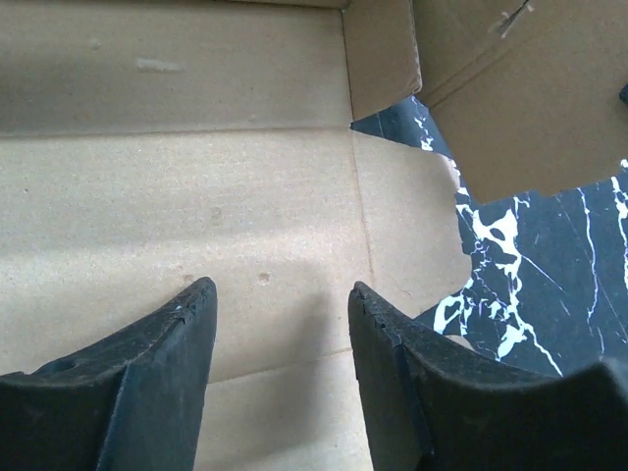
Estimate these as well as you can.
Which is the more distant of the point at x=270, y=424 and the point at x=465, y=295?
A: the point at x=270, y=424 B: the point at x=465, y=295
B

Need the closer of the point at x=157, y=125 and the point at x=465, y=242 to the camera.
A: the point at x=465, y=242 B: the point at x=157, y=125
B

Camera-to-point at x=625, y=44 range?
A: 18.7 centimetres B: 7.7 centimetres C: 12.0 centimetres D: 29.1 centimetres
C

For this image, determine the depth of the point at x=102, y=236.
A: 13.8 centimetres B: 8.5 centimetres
A

